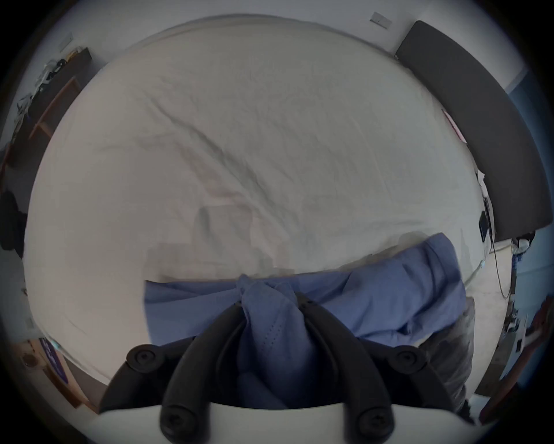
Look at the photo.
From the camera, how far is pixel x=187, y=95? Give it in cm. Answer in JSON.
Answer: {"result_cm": 18.6}
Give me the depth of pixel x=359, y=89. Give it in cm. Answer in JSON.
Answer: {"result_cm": 25.5}
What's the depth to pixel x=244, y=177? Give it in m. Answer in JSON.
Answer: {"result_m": 0.165}
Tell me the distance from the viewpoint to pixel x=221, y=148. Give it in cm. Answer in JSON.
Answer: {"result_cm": 17.0}
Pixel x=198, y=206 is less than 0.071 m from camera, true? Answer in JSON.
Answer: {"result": false}
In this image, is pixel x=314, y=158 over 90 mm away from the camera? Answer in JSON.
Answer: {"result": true}
